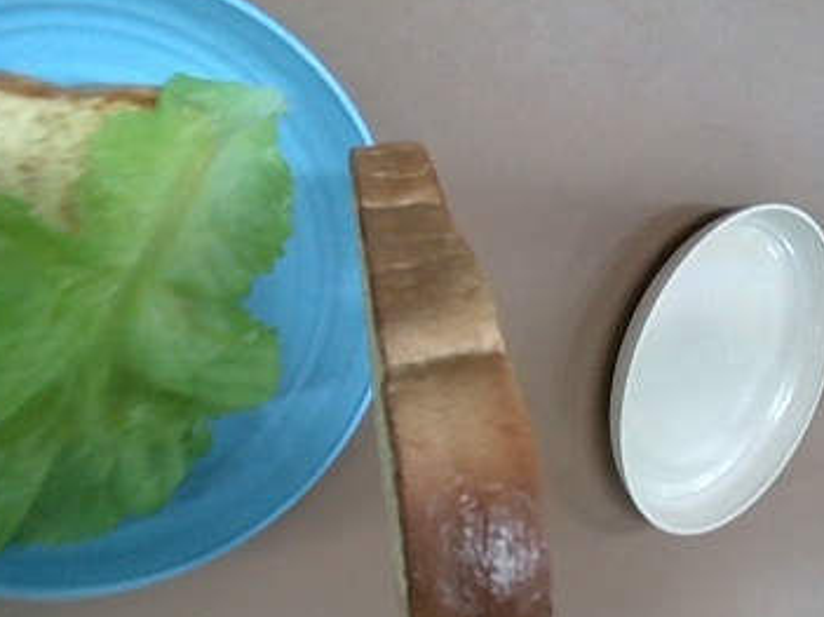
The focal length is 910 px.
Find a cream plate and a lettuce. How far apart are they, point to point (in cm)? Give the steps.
Cream plate: pixel (726, 355), depth ≈ 56.1 cm
Lettuce: pixel (78, 364), depth ≈ 25.8 cm
Gap across the image ≈ 24.8 cm
Depth gap = 56.1 − 25.8 = 30.3 cm
Distance = √(gap across the image² + depth gap²) = √(24.8² + 30.3²) = 39.2 cm
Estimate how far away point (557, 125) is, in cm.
41.4
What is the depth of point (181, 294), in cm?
27.2
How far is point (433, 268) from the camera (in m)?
0.140
